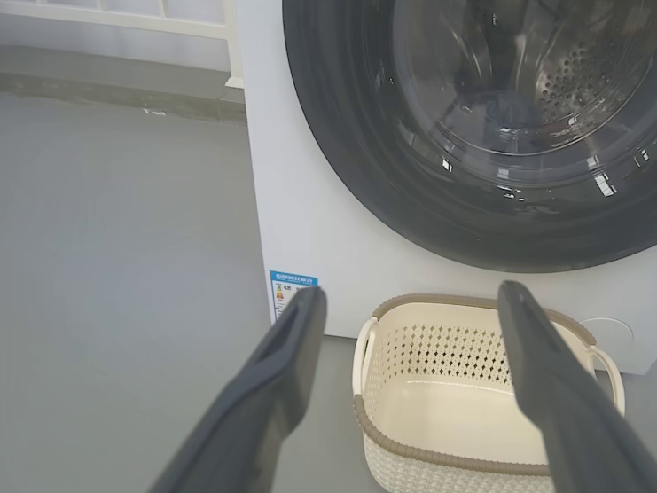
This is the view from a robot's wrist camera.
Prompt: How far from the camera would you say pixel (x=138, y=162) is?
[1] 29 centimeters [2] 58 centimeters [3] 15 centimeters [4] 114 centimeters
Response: 4

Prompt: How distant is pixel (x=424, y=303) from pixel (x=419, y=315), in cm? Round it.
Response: 2 centimeters

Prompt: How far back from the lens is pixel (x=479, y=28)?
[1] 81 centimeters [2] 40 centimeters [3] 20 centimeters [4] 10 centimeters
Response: 2

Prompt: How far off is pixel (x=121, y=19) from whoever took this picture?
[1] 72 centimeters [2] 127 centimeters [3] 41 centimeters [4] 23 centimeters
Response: 2

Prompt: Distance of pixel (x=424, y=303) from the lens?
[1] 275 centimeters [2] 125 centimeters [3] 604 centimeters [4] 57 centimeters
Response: 4

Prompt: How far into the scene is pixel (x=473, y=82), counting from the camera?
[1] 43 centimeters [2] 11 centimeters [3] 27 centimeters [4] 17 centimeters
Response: 1

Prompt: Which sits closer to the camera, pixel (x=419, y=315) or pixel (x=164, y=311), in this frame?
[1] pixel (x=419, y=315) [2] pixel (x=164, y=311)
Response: 1

